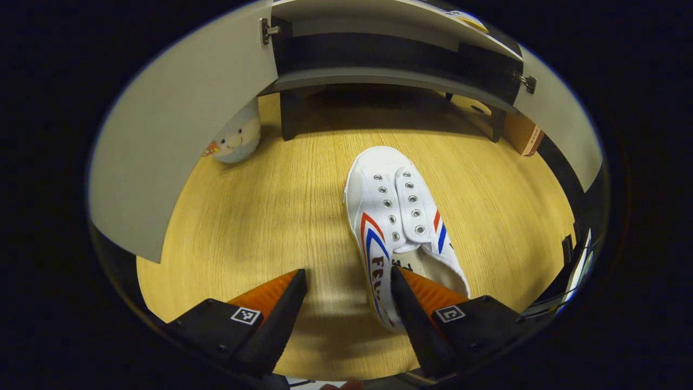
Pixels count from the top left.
Could you estimate how far point (235, 292) is from the camera, in centimeters? Roughly is fine. Write numbers in words.
fifteen centimetres
How far is point (299, 194) from where the picture was taken, in centimeters? Roughly is fine. Write numbers in words.
twenty-three centimetres
Q: distance between point (284, 231) and point (371, 261), in centimeters? Roughly is fine. Write numbers in words.
twelve centimetres
What's the distance to point (296, 137) from the camera position, in centimeters? Roughly is fine. Write numbers in words.
thirty centimetres
the depth at point (345, 143), in centimeters? Roughly is fine. Write numbers in words.
twenty-nine centimetres
Quick one: depth of point (284, 231), in centimeters? Roughly is fine. Write numbers in words.
twenty centimetres
